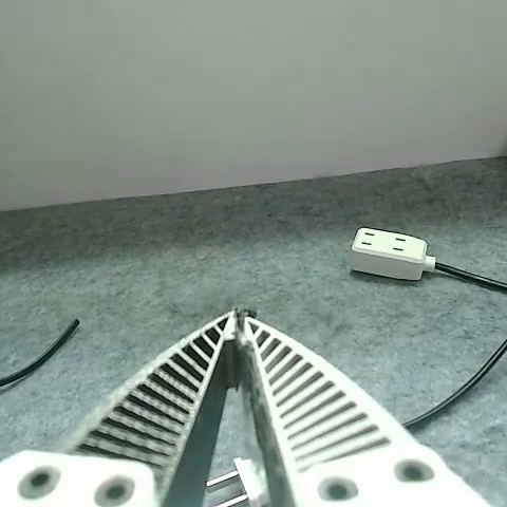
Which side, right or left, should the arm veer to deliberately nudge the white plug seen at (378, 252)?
right

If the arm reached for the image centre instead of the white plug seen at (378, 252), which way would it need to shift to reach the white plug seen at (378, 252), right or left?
right

